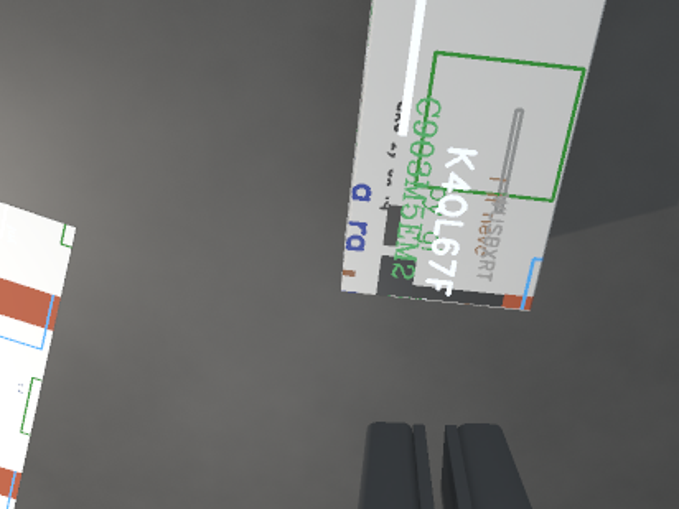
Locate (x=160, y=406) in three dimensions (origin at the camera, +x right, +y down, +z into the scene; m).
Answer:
(-0.098, 0.083, 0.355)

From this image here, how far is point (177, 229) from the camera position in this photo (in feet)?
1.020

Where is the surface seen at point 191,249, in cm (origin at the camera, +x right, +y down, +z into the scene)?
(-7.2, -0.3, 31.5)

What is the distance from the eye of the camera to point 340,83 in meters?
0.279

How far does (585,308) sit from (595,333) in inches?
0.63

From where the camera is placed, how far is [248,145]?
0.958 ft

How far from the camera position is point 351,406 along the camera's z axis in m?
0.350

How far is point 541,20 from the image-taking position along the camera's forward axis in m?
0.208

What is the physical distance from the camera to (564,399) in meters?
0.343

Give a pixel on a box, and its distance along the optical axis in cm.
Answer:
(478, 58), 21.4 cm

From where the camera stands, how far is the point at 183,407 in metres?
0.355

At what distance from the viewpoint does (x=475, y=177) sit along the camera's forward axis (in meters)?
0.232
